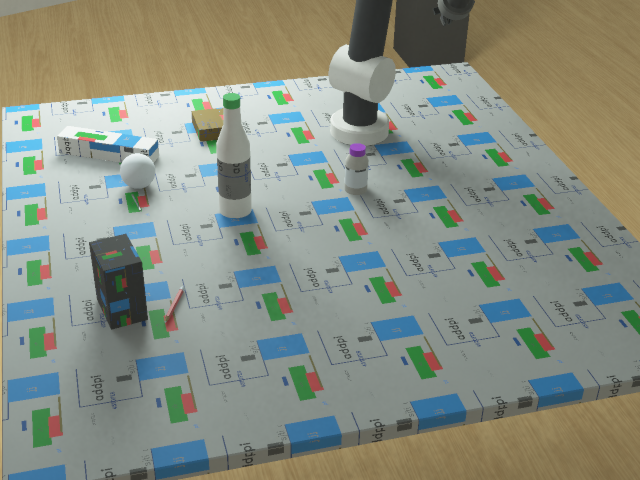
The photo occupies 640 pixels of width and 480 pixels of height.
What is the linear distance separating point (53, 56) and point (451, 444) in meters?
2.758

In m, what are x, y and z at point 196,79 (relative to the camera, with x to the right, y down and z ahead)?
(-0.528, -0.687, 4.109)

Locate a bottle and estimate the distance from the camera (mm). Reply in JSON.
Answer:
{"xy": [233, 162], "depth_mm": 1698}

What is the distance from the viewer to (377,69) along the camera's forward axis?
1912 millimetres

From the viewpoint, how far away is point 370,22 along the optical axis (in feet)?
6.194

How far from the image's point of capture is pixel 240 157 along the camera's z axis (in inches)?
66.77

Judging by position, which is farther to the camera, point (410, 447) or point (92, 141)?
point (410, 447)

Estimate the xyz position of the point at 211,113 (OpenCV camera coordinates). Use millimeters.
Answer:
(-231, -270, 2048)

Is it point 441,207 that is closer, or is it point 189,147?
point 441,207

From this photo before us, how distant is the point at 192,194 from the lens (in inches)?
72.01

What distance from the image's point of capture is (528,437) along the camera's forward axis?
2415 millimetres

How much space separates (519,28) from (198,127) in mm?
3033

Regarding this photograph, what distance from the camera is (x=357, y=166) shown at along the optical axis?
1803mm

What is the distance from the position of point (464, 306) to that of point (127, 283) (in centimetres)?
53.9

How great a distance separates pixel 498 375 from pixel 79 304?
2.198 feet

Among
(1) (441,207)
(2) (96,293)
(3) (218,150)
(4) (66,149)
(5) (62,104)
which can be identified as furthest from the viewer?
(5) (62,104)

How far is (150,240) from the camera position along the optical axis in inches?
66.90

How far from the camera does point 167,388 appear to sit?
138.9cm
